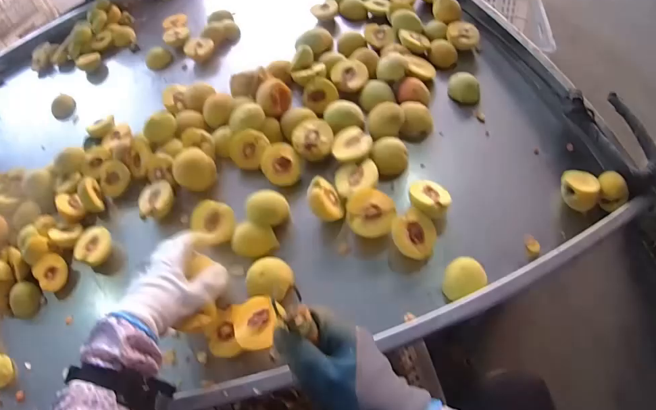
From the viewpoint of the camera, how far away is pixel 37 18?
1.276 m

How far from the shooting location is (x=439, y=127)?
63.1 cm

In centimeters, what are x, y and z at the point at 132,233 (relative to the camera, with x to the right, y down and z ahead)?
(-30.0, 4.6, 59.2)

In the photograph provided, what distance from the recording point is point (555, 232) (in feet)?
1.768

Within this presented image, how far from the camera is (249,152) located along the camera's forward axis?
1.973 ft

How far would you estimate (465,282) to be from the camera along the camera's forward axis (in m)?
0.482

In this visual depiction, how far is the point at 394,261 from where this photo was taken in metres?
0.544

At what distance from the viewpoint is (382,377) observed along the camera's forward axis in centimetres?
32.4

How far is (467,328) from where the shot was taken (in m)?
0.753

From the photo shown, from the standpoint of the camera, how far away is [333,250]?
0.564 meters
